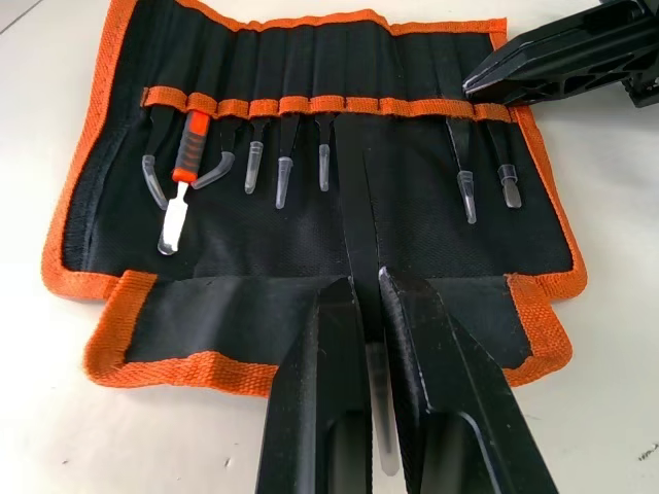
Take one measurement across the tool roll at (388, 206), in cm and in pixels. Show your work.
Real size ≈ 20.7 cm
Opposite edges: (64, 188), (564, 217)
Size in the image = √((564 − 64)² + (217 − 188)²) = 501 px
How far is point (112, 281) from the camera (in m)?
0.146
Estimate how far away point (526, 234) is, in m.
0.167
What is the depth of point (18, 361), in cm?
13.3
